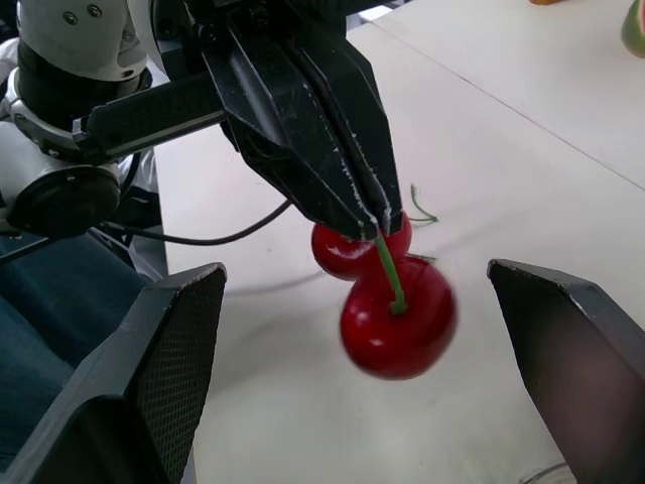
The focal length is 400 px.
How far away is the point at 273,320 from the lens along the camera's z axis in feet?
1.047

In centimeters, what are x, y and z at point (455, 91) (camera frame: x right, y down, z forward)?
(14.8, -17.2, 45.0)

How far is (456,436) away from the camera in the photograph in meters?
0.228

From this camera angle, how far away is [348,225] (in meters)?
0.080

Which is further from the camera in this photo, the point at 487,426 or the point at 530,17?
the point at 530,17

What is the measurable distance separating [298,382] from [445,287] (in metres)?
0.203

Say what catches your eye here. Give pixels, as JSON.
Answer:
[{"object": "stem", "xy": [389, 266]}]

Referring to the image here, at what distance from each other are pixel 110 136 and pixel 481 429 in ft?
0.772

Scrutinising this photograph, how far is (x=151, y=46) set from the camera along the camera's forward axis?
0.364 ft

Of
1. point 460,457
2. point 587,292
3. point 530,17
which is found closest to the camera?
point 587,292

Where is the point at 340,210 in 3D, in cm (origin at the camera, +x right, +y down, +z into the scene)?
(0.3, -0.6, 7.8)

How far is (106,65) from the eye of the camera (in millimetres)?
199

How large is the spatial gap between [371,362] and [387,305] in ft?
0.048

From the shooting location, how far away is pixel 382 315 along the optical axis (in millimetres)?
96

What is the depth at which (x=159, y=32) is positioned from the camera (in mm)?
109

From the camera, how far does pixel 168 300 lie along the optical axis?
6.9cm

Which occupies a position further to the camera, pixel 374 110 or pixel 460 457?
pixel 460 457
